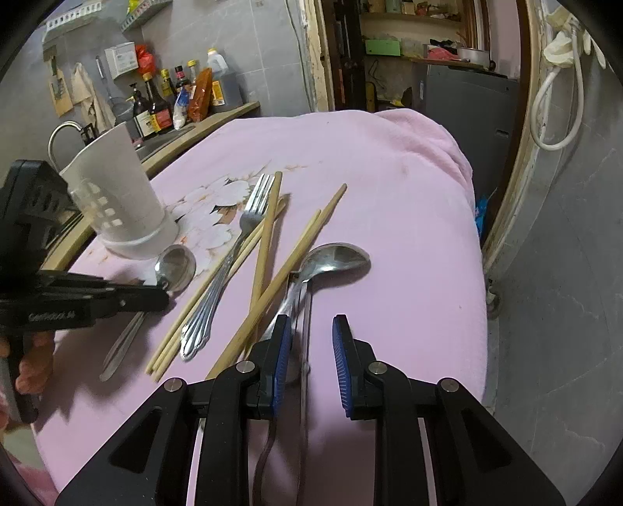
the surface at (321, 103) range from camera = 65.8 cm.
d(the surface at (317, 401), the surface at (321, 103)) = 80.1 cm.
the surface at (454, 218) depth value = 17.8 cm.
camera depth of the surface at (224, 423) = 5.2 cm.
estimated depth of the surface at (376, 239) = 17.6 cm.
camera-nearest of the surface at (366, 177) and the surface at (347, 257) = The surface at (347, 257).
